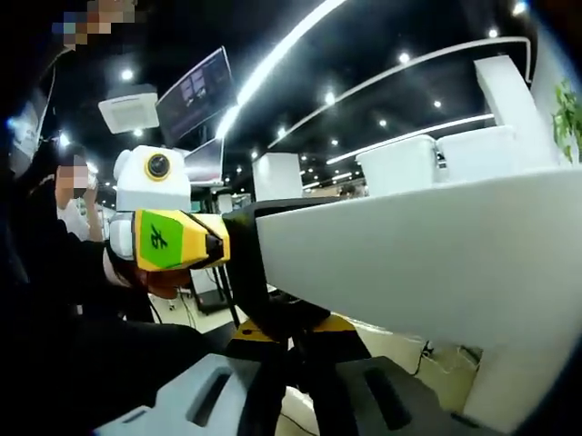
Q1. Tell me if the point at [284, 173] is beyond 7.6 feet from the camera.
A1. yes

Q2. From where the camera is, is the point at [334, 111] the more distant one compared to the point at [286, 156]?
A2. no

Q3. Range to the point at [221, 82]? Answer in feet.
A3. 2.2 feet

